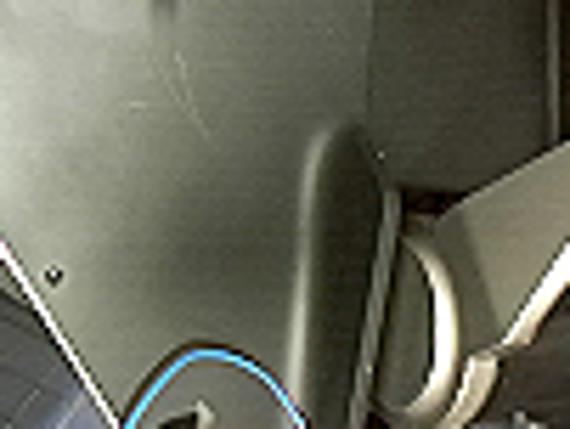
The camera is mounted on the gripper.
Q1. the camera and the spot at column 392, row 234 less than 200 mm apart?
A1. No

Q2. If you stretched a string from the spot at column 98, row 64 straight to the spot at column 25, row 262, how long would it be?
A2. 112 mm

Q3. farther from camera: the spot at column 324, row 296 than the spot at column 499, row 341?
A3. Yes

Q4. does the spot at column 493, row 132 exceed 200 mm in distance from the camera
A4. Yes

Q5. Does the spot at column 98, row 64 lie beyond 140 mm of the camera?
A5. Yes

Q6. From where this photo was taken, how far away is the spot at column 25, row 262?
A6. 259 mm

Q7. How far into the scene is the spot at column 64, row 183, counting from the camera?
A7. 266 mm

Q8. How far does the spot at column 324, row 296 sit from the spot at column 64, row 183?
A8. 161 mm

